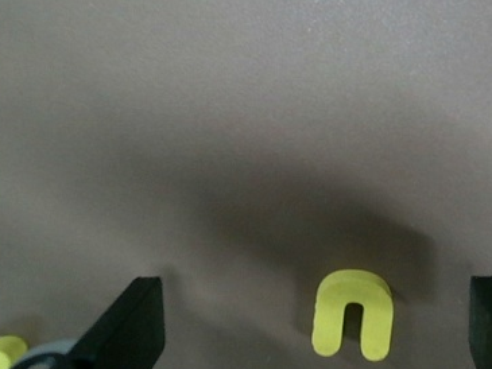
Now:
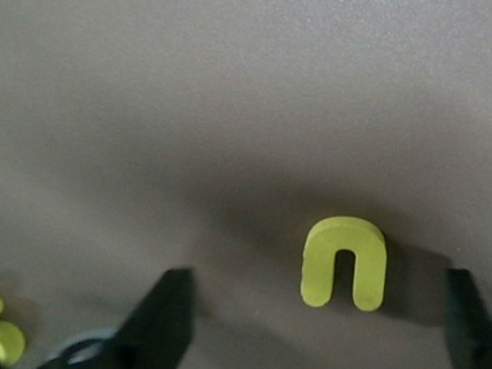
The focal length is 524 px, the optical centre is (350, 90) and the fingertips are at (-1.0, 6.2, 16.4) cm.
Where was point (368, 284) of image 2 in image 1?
[375, 336]
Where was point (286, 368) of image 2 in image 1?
out of view
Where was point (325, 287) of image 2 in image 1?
[335, 338]
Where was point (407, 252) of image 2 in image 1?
[412, 304]
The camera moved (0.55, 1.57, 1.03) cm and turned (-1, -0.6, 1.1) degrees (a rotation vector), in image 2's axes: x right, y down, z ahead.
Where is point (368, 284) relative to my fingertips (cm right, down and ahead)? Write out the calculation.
In image 1: (375, 336)
Lens distortion: small
With the camera's turn undone = (375, 336) rotated by (1, 0.6, -1.1) degrees = (385, 325)
Parallax in y = 325 - 284 = 41 px
Pixels from centre = 325 - 90 = 235 px
Depth = (focal length × move down - pixels from centre × move ahead) / parallax = (524 × 1.57 - 235 × 1.03) / 41 = (822.68 - 242.05) / 41 = 580.63 / 41 = 14.2 cm
Right of the camera = (x - centre x) × depth / focal length = (368 - 350) × 14.2 / 524 = 0.5 cm
Down from the camera = (y - centre y) × depth / focal length = (284 - 90) × 14.2 / 524 = 5.3 cm
Offset = (right, down, depth) - fingertips = (0.5, 5.3, 14.2) - (-1.0, 6.2, 16.4) = (1.5, -0.9, -2.2) cm
Between the fingers? maybe
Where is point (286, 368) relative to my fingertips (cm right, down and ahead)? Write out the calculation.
In image 1: out of view, so can't triangulate
Depth by eye ≈ 15.3 cm
Right of the camera = (x - centre x) × depth / focal length = (286 - 350) × 15.3 / 524 = -1.9 cm
Down from the camera = (y - centre y) × depth / focal length = (368 - 90) × 15.3 / 524 = 8.1 cm
Offset = (right, down, depth) - fingertips = (-1.9, 8.1, 15.3) - (-1.0, 6.2, 16.4) = (-0.9, 1.9, -1.1) cm
Between the fingers? no
